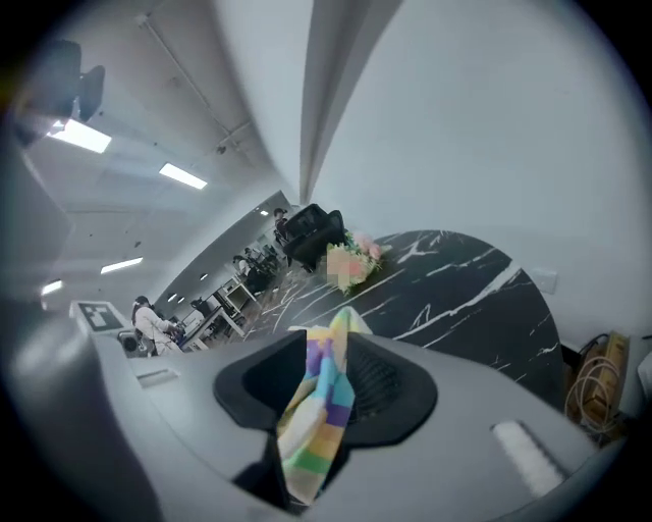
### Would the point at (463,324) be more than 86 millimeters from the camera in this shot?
Yes.

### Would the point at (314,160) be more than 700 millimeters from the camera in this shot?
Yes.

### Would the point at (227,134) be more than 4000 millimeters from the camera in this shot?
No.

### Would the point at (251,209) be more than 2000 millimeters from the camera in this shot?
Yes.

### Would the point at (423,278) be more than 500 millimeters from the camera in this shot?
No.

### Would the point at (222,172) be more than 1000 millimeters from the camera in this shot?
Yes.

